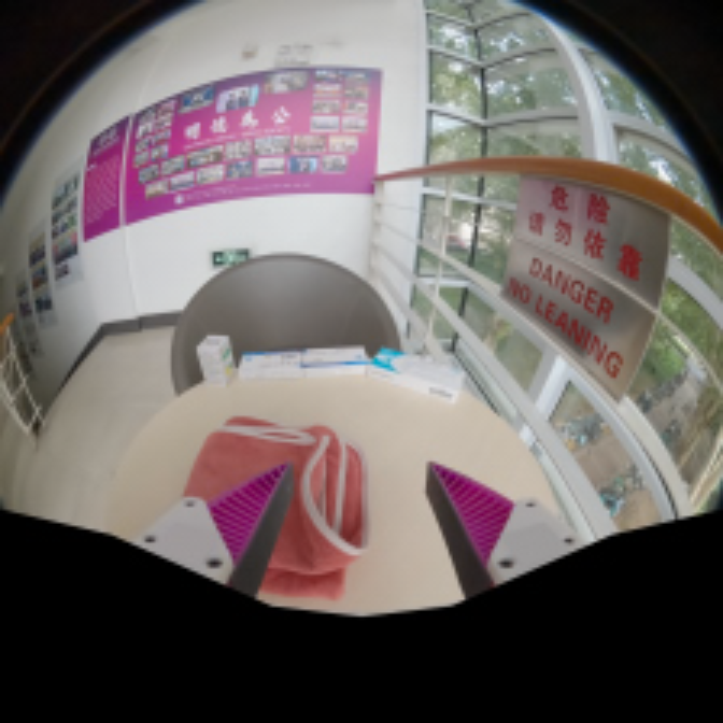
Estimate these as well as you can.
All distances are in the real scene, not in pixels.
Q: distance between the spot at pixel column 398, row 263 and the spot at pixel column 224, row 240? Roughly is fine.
~144 cm

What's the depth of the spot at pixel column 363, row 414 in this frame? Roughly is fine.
The spot at pixel column 363, row 414 sits about 40 cm away.

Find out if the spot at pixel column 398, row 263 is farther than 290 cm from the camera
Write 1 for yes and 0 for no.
0

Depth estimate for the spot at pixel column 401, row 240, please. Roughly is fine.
It's roughly 215 cm from the lens.

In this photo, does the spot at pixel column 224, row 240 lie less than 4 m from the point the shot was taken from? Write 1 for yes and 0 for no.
1

